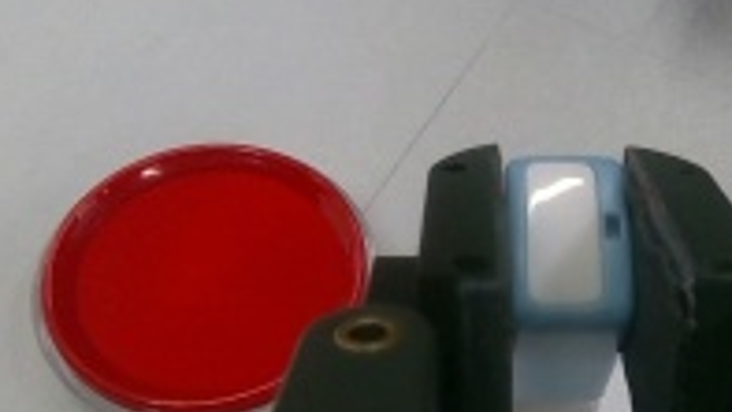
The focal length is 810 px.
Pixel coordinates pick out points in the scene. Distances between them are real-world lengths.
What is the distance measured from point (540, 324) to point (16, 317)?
15.5 centimetres

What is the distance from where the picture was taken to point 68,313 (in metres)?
0.196

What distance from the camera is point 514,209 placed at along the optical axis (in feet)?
0.341

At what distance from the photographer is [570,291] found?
0.322 feet

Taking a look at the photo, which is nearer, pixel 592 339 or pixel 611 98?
pixel 592 339

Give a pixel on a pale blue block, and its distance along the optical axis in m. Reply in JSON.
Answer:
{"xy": [562, 246], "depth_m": 0.101}

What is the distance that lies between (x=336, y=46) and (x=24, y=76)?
90 millimetres

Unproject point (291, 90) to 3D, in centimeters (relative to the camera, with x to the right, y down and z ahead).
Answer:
(-2.1, -3.4, 25.6)

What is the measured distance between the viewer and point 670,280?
0.083 m

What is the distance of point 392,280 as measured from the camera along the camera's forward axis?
3.78 inches

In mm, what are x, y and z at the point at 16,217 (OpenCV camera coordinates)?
(-89, 4, 229)

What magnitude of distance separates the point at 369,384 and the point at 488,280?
0.064ft

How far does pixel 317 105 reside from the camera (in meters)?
0.253

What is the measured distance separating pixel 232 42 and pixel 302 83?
0.027 metres

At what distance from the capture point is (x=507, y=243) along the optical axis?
0.092 meters

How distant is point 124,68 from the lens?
261 mm

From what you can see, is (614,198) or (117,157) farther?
(117,157)

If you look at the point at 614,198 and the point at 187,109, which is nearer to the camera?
the point at 614,198
